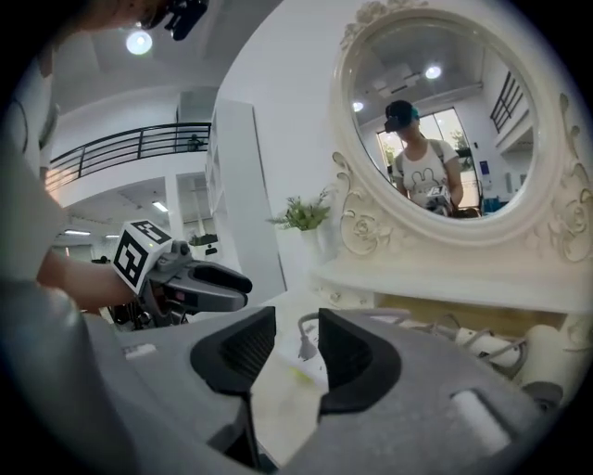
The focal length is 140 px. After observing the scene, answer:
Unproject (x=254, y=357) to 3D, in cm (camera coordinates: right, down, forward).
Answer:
(-2.7, 7.5, 6.9)

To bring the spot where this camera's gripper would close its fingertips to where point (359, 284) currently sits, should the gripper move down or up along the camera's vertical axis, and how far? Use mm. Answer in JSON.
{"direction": "down", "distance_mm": 43}

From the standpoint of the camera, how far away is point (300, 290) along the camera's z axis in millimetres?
468

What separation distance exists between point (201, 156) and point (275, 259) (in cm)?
296.4

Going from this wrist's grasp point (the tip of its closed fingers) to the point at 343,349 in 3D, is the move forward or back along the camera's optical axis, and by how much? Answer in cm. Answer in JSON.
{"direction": "back", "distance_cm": 3.6}

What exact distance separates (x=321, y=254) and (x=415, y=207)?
300 mm

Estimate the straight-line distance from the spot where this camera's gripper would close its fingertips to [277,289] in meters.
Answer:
0.815

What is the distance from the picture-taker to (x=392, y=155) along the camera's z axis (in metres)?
0.289

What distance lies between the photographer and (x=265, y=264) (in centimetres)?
81.9

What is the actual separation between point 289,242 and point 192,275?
599 millimetres

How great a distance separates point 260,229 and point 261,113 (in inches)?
28.88

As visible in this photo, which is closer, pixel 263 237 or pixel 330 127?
pixel 330 127

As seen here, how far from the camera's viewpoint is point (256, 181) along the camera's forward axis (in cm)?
79.2

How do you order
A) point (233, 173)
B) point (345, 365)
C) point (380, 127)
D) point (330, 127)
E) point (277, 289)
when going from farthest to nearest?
point (277, 289) > point (233, 173) > point (330, 127) > point (380, 127) > point (345, 365)

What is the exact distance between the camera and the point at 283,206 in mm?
703

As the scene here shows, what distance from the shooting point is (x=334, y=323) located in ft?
0.258

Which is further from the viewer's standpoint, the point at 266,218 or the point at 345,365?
the point at 266,218

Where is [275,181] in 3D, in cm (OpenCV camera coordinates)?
(-12.0, -30.2, 71.2)

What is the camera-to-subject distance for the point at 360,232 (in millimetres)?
358

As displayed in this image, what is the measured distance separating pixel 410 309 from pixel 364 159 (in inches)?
14.81

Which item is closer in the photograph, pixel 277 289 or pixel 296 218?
pixel 296 218

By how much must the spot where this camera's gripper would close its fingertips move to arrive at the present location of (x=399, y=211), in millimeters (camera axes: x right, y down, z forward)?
(236, -113, 165)

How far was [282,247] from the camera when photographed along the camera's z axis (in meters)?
0.832

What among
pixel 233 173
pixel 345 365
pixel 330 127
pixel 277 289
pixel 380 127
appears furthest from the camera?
pixel 277 289

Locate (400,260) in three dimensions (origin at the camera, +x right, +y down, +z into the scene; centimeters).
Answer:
(25.3, 5.5, 29.7)

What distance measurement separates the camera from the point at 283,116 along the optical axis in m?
0.538

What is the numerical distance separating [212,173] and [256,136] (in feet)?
1.904
